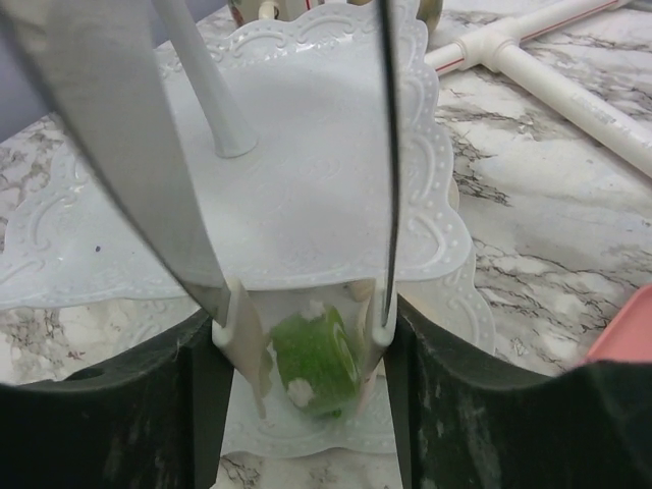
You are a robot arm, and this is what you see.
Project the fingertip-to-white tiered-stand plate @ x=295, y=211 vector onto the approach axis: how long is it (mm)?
29 mm
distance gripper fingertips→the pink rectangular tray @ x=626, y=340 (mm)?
203 mm
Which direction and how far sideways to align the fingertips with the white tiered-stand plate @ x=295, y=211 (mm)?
Left: 7 mm
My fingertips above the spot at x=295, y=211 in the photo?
No
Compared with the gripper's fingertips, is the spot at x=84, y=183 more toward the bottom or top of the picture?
Top
